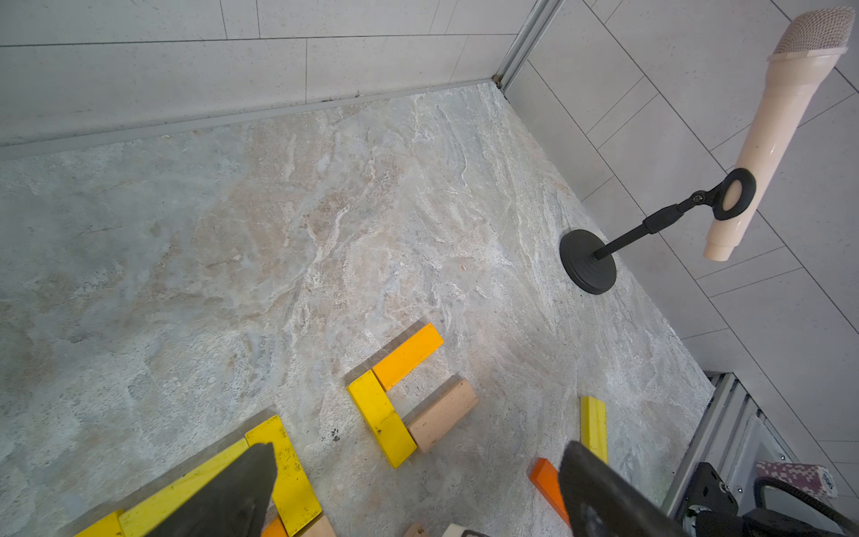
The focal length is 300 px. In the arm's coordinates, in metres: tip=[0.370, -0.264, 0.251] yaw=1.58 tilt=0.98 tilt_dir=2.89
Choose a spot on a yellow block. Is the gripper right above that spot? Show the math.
Yellow block: pixel (374, 405)
Spot straight below the gripper: (331, 446)
Offset right in the picture ≈ 0.037 m
Offset up in the picture ≈ 0.035 m
Picture right, in the arm's axes = (cos(yaw), sin(yaw)) = (cos(1.58), sin(1.58)) = (-0.009, 1.000)
Picture up, in the arm's axes = (-sin(yaw), cos(yaw)) = (-1.000, -0.009)
Move = offset right × picture right + offset up × picture up = 0.037 × (-0.009, 1.000) + 0.035 × (-1.000, -0.009) = (-0.035, 0.037) m
New position = tip + move = (0.370, -0.264) + (-0.035, 0.037) = (0.335, -0.227) m
Length of the move = √((-0.035)² + 0.037²) = 0.051 m
Lined up (within 0.02 m)? 0.051 ≥ 0.02, so no
